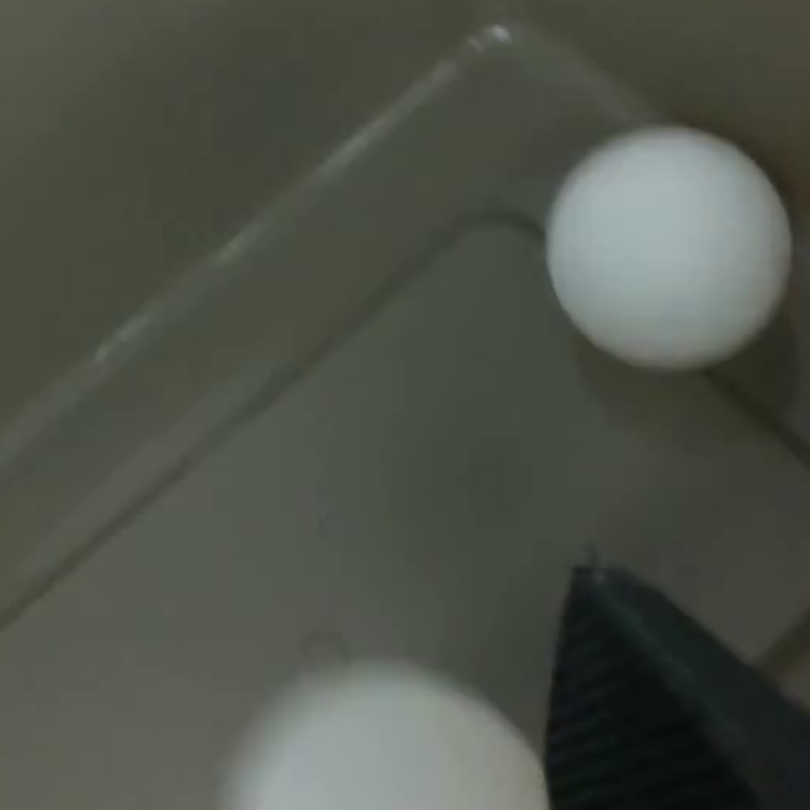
### Looking at the plain ball at [670, 243], how wide is it (mm)? Number only.
42

### What's the depth of the plain ball at [670, 243] in this frame (mm)? Number only.
243

